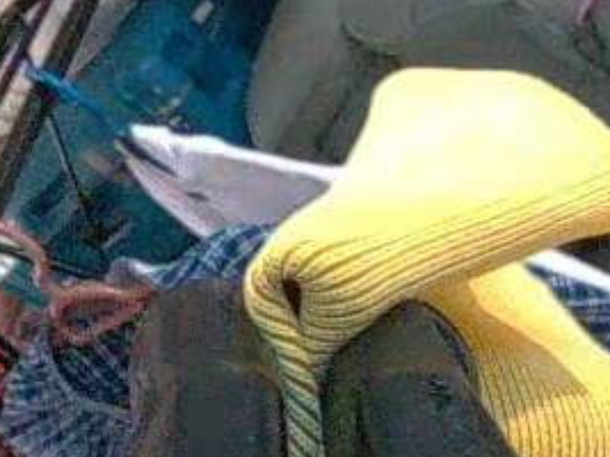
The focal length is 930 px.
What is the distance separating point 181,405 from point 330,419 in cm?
1.5

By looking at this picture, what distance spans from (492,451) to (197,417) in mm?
22

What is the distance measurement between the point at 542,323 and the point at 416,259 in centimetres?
4.0

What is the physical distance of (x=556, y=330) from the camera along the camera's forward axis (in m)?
0.118

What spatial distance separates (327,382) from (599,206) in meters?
0.034

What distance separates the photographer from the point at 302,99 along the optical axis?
40.76 inches

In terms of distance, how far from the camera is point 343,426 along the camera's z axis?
0.073 meters

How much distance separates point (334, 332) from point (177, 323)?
14 mm

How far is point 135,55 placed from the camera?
112.4cm

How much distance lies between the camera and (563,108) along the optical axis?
0.335ft

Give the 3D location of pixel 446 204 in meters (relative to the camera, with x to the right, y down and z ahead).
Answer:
(0.013, -0.002, 0.086)

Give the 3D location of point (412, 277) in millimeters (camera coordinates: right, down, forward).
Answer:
(9, 5, 83)

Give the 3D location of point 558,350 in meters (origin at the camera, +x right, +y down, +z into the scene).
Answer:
(0.031, 0.015, 0.115)

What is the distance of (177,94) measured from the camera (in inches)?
43.10

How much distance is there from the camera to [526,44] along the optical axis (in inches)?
36.77

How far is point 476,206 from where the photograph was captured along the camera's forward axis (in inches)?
3.42

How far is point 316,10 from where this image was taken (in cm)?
103.9
